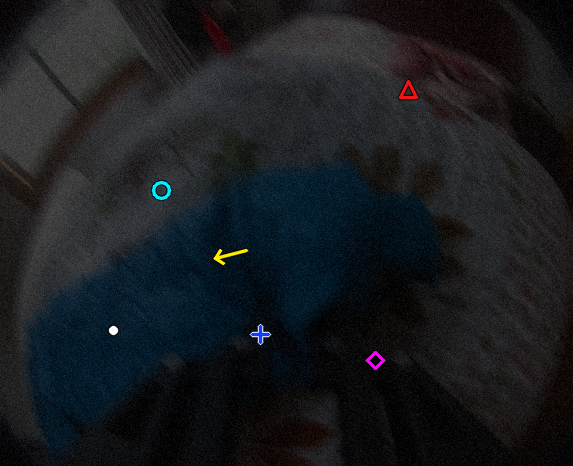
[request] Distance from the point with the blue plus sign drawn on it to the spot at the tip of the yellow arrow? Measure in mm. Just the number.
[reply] 58
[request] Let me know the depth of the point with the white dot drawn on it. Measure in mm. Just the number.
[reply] 126
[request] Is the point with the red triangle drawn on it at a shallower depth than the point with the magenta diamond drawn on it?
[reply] No
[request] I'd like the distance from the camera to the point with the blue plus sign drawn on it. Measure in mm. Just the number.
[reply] 83
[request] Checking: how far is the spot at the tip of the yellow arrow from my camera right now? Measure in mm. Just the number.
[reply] 124
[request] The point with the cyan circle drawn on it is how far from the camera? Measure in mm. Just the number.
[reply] 195
